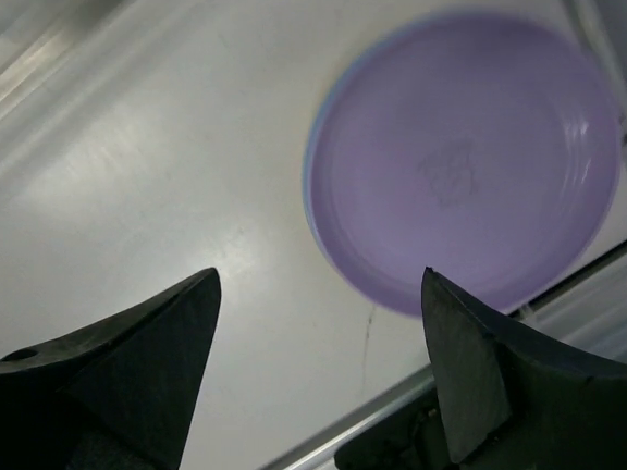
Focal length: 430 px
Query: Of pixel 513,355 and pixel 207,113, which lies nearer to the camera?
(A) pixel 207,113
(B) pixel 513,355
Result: (B) pixel 513,355
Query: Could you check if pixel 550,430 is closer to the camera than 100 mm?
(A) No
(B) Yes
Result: (B) Yes
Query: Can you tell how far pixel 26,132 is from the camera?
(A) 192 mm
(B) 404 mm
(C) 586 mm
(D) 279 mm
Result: (D) 279 mm
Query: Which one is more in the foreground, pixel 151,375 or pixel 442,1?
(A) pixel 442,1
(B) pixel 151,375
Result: (B) pixel 151,375
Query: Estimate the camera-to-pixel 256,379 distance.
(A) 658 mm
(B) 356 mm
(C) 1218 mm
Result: (B) 356 mm
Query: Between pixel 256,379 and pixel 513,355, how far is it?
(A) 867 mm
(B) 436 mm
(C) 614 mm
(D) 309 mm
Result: (D) 309 mm
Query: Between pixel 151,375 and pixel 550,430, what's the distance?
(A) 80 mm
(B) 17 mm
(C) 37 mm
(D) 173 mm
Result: (A) 80 mm
